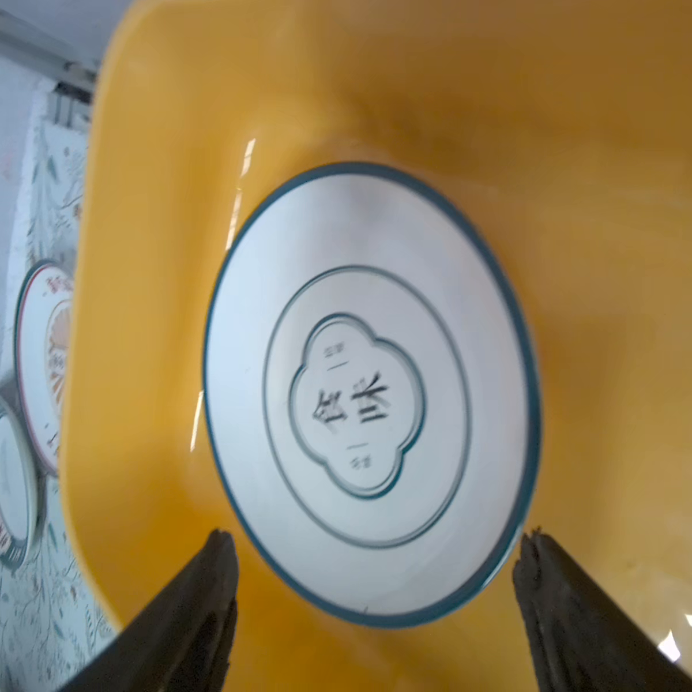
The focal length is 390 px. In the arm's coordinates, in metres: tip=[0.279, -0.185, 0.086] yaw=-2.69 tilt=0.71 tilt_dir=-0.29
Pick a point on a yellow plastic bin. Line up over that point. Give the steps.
Yellow plastic bin: at (684, 160)
Where the gripper would land: (460, 482)
Error right in the image: about 0.065 m
Error up in the image: about 0.095 m
Image right, in the arm's axes = (cos(yaw), sin(yaw)) = (cos(-2.69), sin(-2.69)) = (-0.900, -0.436)
Image up, in the arm's axes = (-sin(yaw), cos(yaw)) = (0.436, -0.900)
Move = error right * image right + error up * image up = 0.065 * (-0.900, -0.436) + 0.095 * (0.436, -0.900) = (-0.017, -0.114) m
Goal = tip + move = (0.279, -0.185) + (-0.017, -0.114) = (0.262, -0.299) m
Distance to move = sqrt((-0.017)^2 + (-0.114)^2) = 0.115 m
Lined up already (within 0.02 m)? 0.115 >= 0.02, so no
